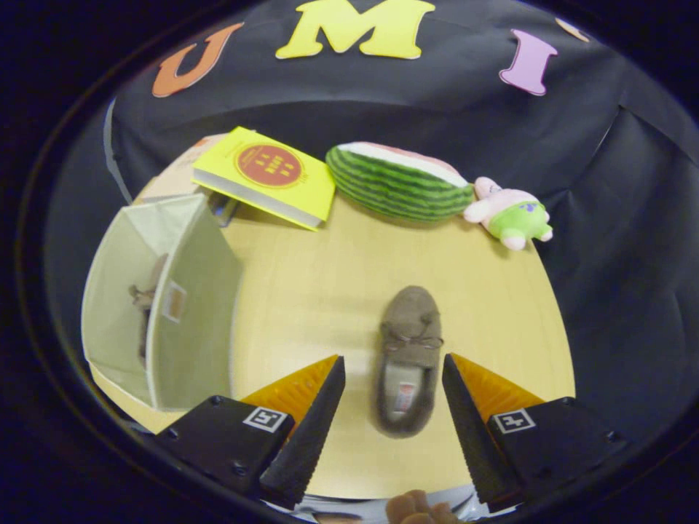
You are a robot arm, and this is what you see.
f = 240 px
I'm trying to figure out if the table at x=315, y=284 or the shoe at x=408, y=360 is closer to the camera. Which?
The shoe.

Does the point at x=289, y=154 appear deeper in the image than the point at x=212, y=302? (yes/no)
Yes.

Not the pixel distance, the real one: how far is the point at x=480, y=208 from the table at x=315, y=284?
36.0 cm.

